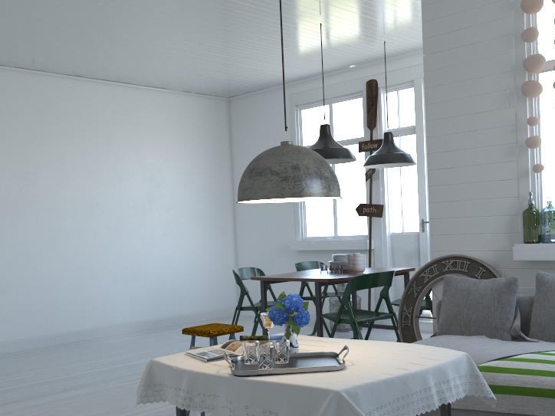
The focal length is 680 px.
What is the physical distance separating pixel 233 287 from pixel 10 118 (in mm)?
4507

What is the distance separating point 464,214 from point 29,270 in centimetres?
577

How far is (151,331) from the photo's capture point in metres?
9.94

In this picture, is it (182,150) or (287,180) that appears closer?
(287,180)

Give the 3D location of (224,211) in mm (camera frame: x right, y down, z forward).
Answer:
(-881, 55, 11419)

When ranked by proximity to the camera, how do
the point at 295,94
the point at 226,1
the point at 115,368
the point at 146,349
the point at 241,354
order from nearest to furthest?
the point at 241,354
the point at 226,1
the point at 115,368
the point at 146,349
the point at 295,94

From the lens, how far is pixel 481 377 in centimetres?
364

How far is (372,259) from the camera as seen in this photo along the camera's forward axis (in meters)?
9.55

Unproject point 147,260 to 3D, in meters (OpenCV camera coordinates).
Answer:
(-1.97, 0.79, 10.24)

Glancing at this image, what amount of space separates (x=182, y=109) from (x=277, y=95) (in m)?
1.51

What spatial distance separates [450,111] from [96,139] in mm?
5517

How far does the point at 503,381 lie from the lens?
420 cm

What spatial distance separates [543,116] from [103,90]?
6.42 meters

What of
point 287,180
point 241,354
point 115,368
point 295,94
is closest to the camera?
point 287,180

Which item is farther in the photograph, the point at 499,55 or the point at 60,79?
the point at 60,79

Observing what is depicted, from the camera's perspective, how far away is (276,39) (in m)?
8.19

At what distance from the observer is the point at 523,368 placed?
4.21 metres

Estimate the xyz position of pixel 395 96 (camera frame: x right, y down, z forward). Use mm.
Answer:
(1606, -1502, 9339)

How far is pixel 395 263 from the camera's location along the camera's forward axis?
367 inches

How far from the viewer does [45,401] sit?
5.88 meters

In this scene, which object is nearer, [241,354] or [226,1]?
[241,354]

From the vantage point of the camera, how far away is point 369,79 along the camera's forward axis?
31.4 ft

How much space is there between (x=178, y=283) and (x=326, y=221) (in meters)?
2.52
